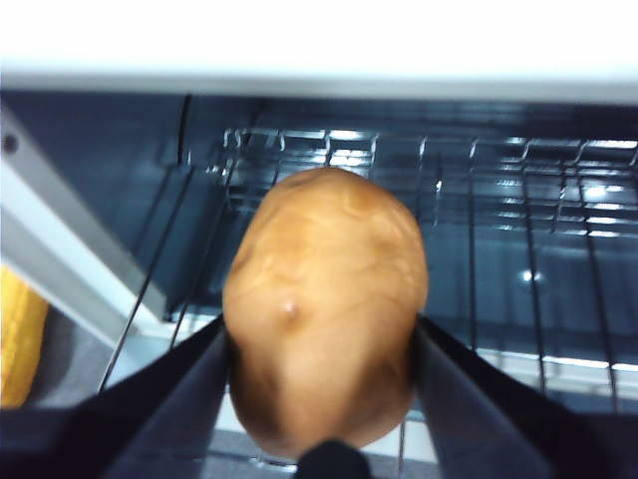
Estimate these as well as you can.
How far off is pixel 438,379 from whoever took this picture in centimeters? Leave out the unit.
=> 10.9
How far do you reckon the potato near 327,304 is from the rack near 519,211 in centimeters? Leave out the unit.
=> 19.4
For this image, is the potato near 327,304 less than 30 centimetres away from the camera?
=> yes
